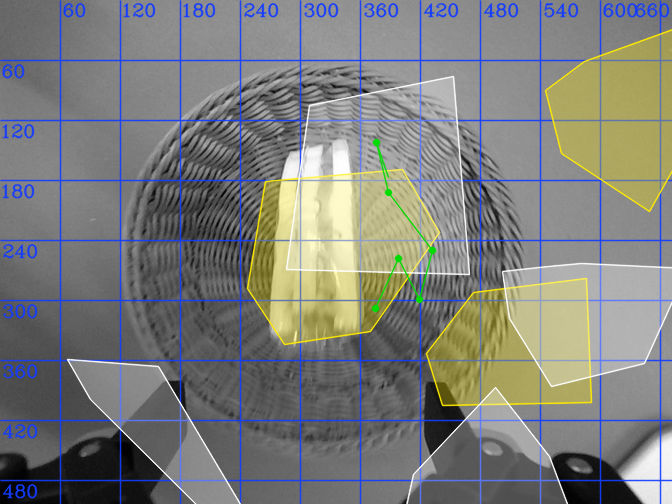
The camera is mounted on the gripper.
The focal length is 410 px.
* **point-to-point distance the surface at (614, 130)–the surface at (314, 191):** 25 centimetres
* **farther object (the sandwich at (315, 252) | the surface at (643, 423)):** the surface at (643, 423)
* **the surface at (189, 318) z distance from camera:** 33 centimetres
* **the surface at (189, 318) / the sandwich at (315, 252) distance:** 15 centimetres
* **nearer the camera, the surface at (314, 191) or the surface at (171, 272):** the surface at (314, 191)
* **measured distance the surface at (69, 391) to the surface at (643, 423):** 53 centimetres
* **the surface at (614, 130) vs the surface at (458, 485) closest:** the surface at (458, 485)
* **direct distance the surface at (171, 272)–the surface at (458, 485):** 29 centimetres
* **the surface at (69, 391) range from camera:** 37 centimetres
